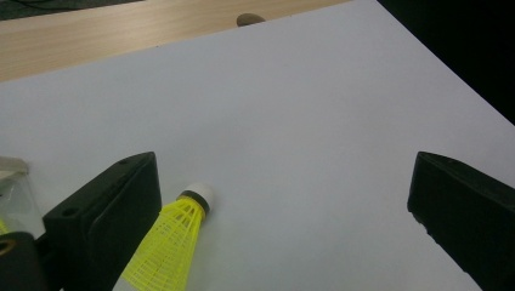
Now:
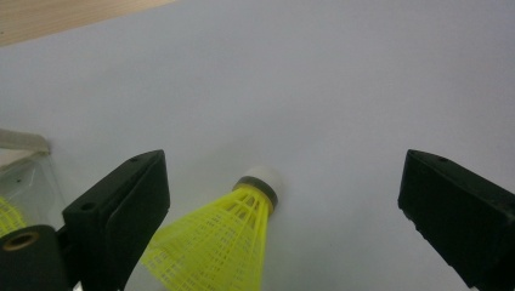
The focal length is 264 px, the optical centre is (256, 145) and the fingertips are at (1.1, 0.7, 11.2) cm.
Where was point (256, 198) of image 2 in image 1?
[192, 206]
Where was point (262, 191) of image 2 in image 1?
[197, 202]
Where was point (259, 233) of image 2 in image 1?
[192, 232]
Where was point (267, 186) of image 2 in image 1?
[202, 198]
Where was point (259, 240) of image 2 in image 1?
[192, 241]
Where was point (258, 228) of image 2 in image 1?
[191, 228]
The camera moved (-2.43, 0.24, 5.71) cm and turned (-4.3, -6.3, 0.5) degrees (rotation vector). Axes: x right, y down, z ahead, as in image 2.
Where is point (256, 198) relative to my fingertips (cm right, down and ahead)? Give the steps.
Match in image 1: (192, 206)
Lens distortion: small
Without the rotation = (192, 206) rotated by (4.3, 6.3, -0.5) degrees = (223, 185)
Shift in x = 223 - 256 = -33 px
Pixels from centre = 223 - 256 = -33 px
Depth = (focal length * move right - pixels from centre * move ahead) / shift = (264 * (-2.43) - (-33) * 5.71) / (-33) = (-641.52 - (-188.43)) / (-33) = -453.09 / (-33) = 13.7 cm
Right of the camera = (x - centre x) * depth / focal length = (256 - 256) * 13.7 / 264 = 0.0 cm
Down from the camera = (y - centre y) * depth / focal length = (198 - 145) * 13.7 / 264 = 2.8 cm
Offset = (right, down, depth) - fingertips = (0.0, 2.8, 13.7) - (1.1, 0.7, 11.2) = (-1.1, 2.1, 2.5) cm
If I closed now, would that point be between the fingertips? no
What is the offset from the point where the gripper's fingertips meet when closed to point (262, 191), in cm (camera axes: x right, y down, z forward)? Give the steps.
Match in image 1: (197, 202)
Lens distortion: small
Without the rotation = (197, 202) rotated by (4.3, 6.3, -0.5) degrees = (228, 181)
Shift in x = 228 - 262 = -34 px
Pixels from centre = 228 - 256 = -28 px
Depth = (focal length * move right - pixels from centre * move ahead) / shift = (264 * (-2.43) - (-28) * 5.71) / (-34) = (-641.52 - (-159.88)) / (-34) = -481.64 / (-34) = 14.2 cm
Right of the camera = (x - centre x) * depth / focal length = (262 - 256) * 14.2 / 264 = 0.3 cm
Down from the camera = (y - centre y) * depth / focal length = (191 - 145) * 14.2 / 264 = 2.5 cm
Offset = (right, down, depth) - fingertips = (0.3, 2.5, 14.2) - (1.1, 0.7, 11.2) = (-0.8, 1.8, 3.0) cm
If I closed now, would that point be between the fingertips? no
